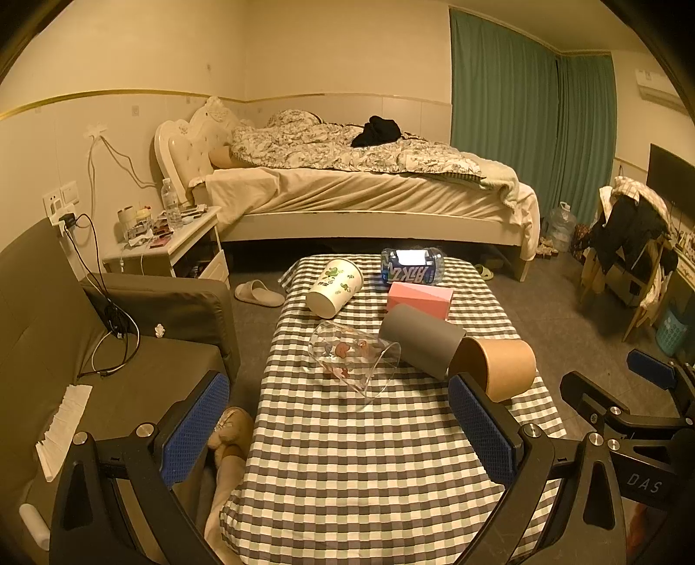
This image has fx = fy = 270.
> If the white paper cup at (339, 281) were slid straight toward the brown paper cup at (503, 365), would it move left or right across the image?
right
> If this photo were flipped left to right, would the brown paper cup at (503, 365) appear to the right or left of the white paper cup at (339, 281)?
left
